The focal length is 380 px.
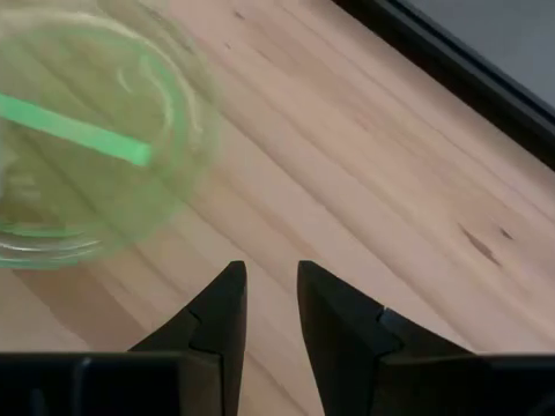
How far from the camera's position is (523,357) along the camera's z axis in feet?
0.127

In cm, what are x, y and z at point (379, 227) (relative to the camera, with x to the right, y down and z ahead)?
(5.8, 1.1, 22.1)

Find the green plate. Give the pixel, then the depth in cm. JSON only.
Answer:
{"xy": [36, 138], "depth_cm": 19.8}

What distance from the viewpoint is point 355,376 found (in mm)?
71

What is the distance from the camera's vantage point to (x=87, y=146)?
20.2 cm

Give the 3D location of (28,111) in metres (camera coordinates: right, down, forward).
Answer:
(-0.144, -0.056, 0.203)

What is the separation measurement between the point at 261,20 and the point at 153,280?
7.54 inches

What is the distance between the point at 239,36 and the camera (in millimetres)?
252

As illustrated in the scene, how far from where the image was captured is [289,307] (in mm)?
193

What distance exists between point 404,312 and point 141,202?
0.499ft

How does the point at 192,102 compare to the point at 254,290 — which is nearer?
the point at 254,290

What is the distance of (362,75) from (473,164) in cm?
9.2

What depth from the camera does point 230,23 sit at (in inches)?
10.01

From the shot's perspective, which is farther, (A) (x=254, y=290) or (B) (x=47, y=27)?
(B) (x=47, y=27)

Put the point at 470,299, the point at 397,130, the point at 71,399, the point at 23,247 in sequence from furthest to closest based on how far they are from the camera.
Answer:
1. the point at 397,130
2. the point at 470,299
3. the point at 23,247
4. the point at 71,399

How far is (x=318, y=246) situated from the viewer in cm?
20.9

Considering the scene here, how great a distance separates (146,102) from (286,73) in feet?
0.303

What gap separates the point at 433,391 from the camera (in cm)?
4.9
